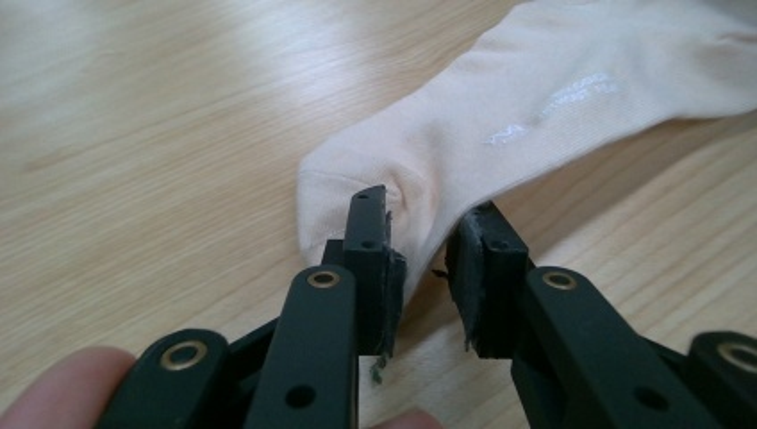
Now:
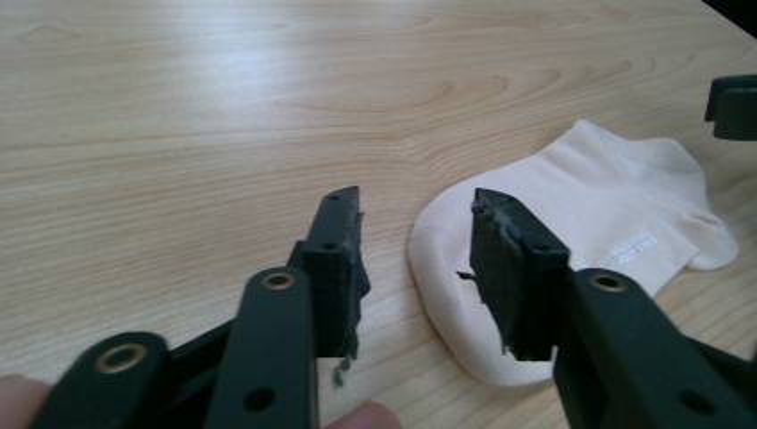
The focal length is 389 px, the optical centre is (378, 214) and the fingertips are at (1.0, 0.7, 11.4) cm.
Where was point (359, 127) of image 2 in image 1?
[374, 49]
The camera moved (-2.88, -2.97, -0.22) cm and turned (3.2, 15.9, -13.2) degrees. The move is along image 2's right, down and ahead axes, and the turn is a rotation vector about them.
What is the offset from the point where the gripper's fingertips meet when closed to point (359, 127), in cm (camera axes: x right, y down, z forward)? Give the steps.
In image 1: (374, 49)
Lens distortion: small
Corrected for the turn = (374, 49) rotated by (-3.2, -15.9, 13.2) degrees = (302, 61)
Parallax in y = 61 − 127 = -66 px
Pixels from centre = 61 − 214 = -153 px
Depth = (focal length × move down − pixels from centre × move ahead) ÷ parallax = (389 × (-2.97) − (-153) × (-0.22)) ÷ (-66) = (-1155.33 − 33.66) ÷ (-66) = -1188.99 ÷ (-66) = 18.0 cm
Right of the camera = (x − centre x) × depth ÷ focal length = (359 − 378) × 18.0 ÷ 389 = -0.9 cm
Down from the camera = (y − centre y) × depth ÷ focal length = (127 − 214) × 18.0 ÷ 389 = -4.0 cm
Offset = (right, down, depth) − fingertips = (-0.9, -4.0, 18.0) − (1.0, 0.7, 11.4) = (-1.9, -4.7, 6.6) cm
Between the fingers? no
